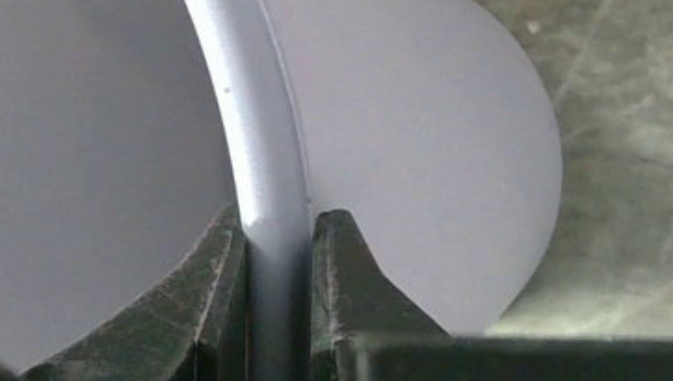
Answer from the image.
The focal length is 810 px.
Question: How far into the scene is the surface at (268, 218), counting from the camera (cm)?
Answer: roughly 12.5 centimetres

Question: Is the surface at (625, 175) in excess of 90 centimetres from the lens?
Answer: no

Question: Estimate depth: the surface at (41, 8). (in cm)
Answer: roughly 28.3 centimetres

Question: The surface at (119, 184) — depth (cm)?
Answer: roughly 32.4 centimetres

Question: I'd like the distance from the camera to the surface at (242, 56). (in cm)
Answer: roughly 12.5 centimetres

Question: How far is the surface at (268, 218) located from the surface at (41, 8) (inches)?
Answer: roughly 7.8 inches

